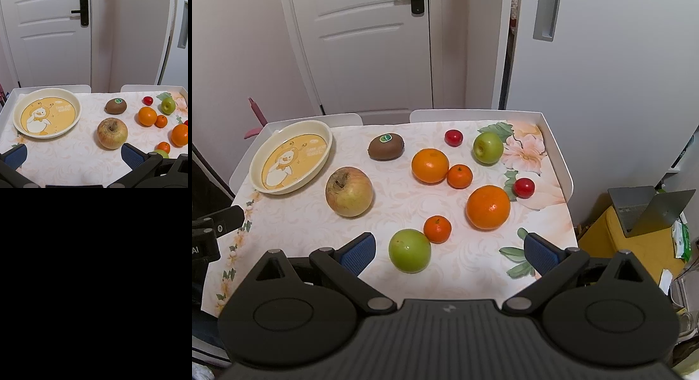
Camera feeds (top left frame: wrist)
Tell me if the kiwi at column 115, row 106 would slide into a 5 cm opening without touching the sides. no
how far the large yellowish apple at column 112, row 133 from the kiwi at column 115, row 106 approx. 11.3 cm
